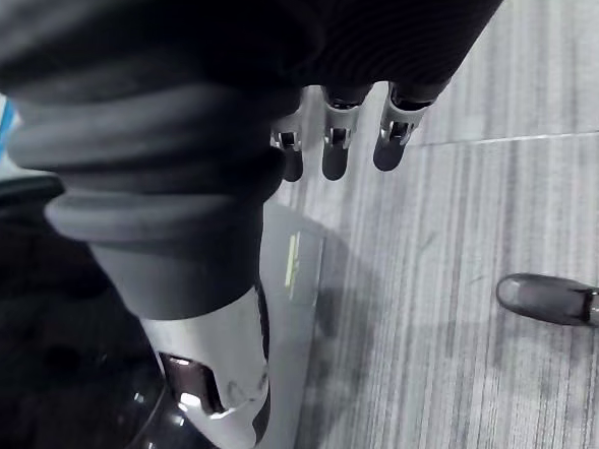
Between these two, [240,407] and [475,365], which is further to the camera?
[475,365]

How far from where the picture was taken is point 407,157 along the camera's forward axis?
644 millimetres

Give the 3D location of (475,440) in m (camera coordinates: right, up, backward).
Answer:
(0.283, -0.348, -0.488)

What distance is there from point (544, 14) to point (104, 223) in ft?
2.656

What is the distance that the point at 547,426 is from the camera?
1.472ft

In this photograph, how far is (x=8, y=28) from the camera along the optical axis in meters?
0.034

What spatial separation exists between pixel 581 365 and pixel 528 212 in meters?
0.241

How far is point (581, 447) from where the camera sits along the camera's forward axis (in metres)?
0.425

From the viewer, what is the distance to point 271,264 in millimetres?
510

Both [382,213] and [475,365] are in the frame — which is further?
[382,213]

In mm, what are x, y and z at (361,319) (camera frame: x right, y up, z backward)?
(126, -193, -620)

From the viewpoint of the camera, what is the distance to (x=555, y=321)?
1.504 feet

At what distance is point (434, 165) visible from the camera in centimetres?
61.3

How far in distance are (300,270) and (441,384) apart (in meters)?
0.314

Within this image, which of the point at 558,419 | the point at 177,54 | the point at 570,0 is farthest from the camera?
the point at 570,0

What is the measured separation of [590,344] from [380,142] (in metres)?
0.515

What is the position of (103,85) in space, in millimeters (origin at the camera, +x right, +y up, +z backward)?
(-25, 18, -40)

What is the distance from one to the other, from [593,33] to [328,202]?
54.8 centimetres

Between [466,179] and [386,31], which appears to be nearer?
[386,31]

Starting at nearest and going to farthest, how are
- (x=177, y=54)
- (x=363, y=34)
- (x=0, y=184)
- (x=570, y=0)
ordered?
1. (x=177, y=54)
2. (x=363, y=34)
3. (x=0, y=184)
4. (x=570, y=0)

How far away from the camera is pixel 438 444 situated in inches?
20.11

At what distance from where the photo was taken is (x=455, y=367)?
1.720 feet

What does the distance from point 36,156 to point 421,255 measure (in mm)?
612
